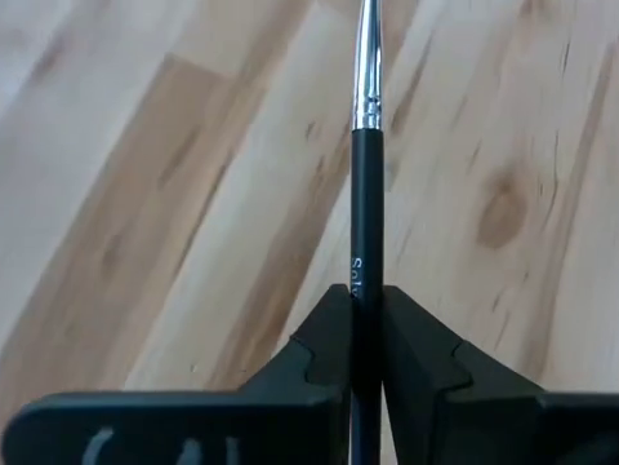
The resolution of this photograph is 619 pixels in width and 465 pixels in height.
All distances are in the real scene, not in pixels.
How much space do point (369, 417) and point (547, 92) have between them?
0.17 m

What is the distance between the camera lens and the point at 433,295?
0.16 meters

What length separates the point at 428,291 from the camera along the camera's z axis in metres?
0.16

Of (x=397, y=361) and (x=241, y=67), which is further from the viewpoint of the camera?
(x=241, y=67)

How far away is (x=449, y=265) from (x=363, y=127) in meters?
0.09

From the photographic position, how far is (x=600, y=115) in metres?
0.18

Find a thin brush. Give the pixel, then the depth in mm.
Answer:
(365, 116), 97 mm

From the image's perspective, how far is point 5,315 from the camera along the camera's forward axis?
0.15m

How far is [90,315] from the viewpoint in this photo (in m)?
0.15

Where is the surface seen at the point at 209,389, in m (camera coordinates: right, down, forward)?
(-0.035, 0.056, 0.150)

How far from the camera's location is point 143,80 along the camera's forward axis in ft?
0.56

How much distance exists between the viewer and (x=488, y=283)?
16.2cm

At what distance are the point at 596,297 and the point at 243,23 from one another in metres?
0.18

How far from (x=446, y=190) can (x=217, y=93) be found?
0.333 ft

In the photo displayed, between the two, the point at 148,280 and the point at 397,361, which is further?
the point at 148,280

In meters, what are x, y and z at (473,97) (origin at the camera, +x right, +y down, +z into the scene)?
(0.071, -0.058, 0.177)

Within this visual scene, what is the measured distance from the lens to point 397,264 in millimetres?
162
